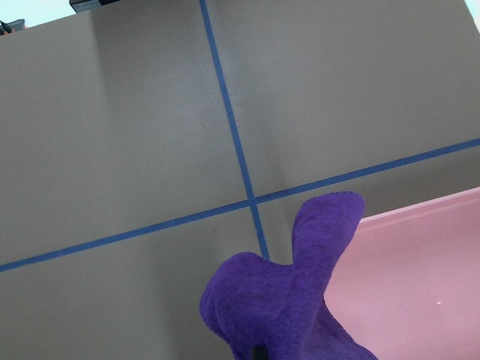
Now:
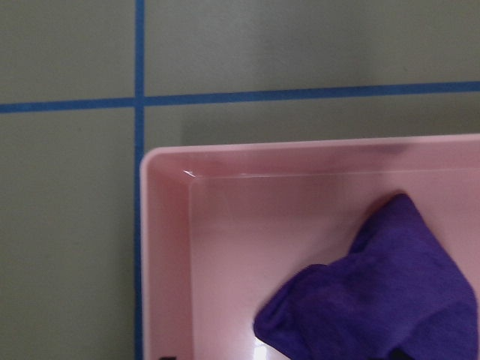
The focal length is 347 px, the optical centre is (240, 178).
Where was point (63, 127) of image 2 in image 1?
[202, 231]
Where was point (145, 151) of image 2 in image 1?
[266, 234]
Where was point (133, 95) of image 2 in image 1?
[246, 198]
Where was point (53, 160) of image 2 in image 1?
[201, 256]
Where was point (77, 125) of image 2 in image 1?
[212, 227]
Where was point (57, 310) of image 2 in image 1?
out of view
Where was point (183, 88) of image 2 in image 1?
[280, 185]
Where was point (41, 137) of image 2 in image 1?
[188, 241]
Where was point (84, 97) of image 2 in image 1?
[212, 207]
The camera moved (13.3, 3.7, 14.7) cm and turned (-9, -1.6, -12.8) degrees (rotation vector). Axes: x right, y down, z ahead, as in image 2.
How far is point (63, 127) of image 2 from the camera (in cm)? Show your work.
Same point in image 1: (202, 231)
Lens distortion: small
With the camera's turn undone = (202, 231) rotated by (9, 1.6, 12.8) degrees = (207, 168)
Disparity in x = 207 - 63 = 144 px
Pixels from centre = 207 - 240 = -33 px
Depth = (focal length * move right - pixels from centre * move ahead) / disparity = (347 * 13.3 - (-33) * 14.7) / 144 = (4615.1 - (-485.1)) / 144 = 5100.2 / 144 = 35.4 cm
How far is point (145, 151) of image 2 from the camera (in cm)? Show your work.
Same point in image 1: (266, 234)
Lens distortion: small
With the camera's turn undone = (266, 234) rotated by (9, 1.6, 12.8) degrees = (268, 185)
Disparity in x = 268 - 145 = 123 px
Pixels from centre = 268 - 240 = 28 px
Depth = (focal length * move right - pixels from centre * move ahead) / disparity = (347 * 13.3 - 28 * 14.7) / 123 = (4615.1 - 411.6) / 123 = 4203.5 / 123 = 34.2 cm
